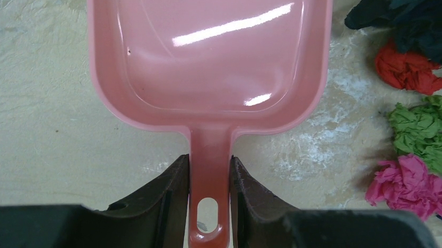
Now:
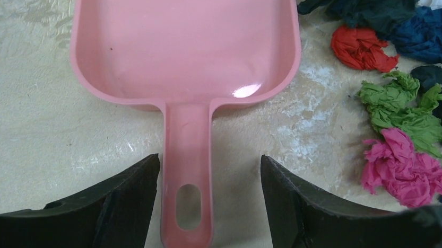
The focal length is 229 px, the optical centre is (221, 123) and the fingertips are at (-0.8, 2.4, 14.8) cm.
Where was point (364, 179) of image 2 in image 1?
[368, 194]
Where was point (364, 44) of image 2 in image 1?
[412, 67]
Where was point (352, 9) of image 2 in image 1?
[407, 36]
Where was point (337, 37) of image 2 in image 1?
[382, 56]
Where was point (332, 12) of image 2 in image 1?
[387, 22]
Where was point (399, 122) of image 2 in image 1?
[423, 146]
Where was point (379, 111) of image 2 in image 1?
[404, 135]
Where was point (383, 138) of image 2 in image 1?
[398, 164]
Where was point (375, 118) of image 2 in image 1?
[398, 141]
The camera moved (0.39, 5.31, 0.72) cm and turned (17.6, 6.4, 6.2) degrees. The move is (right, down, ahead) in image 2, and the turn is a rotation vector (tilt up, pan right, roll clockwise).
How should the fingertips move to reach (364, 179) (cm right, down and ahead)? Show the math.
Same point in image 1: (368, 194)
Lens distortion: small
With the camera's turn undone = (368, 194) rotated by (-17.6, -6.4, -6.2) degrees = (363, 256)
Disparity in y = 256 - 179 = 77 px
Pixels from centre = 256 - 123 = 133 px
Depth = (focal length × move down - pixels from centre × move ahead) / disparity = (229 × 5.31 - 133 × 0.72) / 77 = (1215.99 - 95.76) / 77 = 1120.23 / 77 = 14.5 cm
Right of the camera ≈ 9.2 cm
Down from the camera ≈ 3.6 cm
From the fingertips = (right, down, depth) - fingertips = (9.2, 3.6, 14.5) - (-0.8, 2.4, 14.8) = (10.0, 1.2, -0.3) cm
Would the fingertips close on that exact spot? no
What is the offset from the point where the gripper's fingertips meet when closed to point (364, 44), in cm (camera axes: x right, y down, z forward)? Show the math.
Same point in image 1: (412, 67)
Lens distortion: small
With the camera's turn undone = (412, 67) rotated by (-17.6, -6.4, -6.2) degrees = (364, 123)
Disparity in y = 123 - 44 = 79 px
Pixels from centre = 123 - 123 = 0 px
Depth = (focal length × move down - pixels from centre × move ahead) / disparity = (229 × 5.31 - 0 × 0.72) / 79 = (1215.99 - 0) / 79 = 1215.99 / 79 = 15.4 cm
Right of the camera ≈ 9.8 cm
Down from the camera ≈ -5.4 cm
From the fingertips = (right, down, depth) - fingertips = (9.8, -5.4, 15.4) - (-0.8, 2.4, 14.8) = (10.6, -7.8, 0.6) cm
Would the fingertips close on that exact spot? no
